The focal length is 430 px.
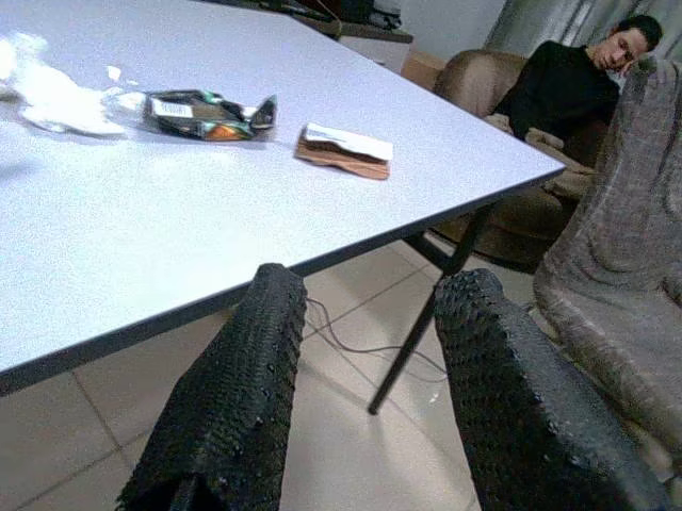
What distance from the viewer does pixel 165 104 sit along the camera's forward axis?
1.172 feet

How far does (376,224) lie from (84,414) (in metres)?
0.786

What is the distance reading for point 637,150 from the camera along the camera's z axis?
2.687ft

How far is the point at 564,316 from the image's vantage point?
0.864 m

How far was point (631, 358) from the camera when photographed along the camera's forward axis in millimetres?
771

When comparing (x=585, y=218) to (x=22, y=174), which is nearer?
(x=22, y=174)

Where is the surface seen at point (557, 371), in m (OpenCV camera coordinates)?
(0.033, 0.018, 0.065)

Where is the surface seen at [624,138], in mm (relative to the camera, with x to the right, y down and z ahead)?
(521, -202, 797)

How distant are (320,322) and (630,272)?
0.750 metres

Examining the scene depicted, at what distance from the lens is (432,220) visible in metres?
0.395

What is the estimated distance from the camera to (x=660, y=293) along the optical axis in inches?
39.75

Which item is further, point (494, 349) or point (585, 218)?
point (585, 218)

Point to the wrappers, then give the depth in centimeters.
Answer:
(201, 114), 37.5 centimeters

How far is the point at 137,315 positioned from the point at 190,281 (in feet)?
0.115

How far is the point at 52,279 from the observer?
20.9 cm

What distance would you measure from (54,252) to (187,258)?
6.5 centimetres

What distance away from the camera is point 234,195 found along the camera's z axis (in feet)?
1.038

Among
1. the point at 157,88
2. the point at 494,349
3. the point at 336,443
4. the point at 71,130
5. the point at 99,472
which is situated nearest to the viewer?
the point at 494,349
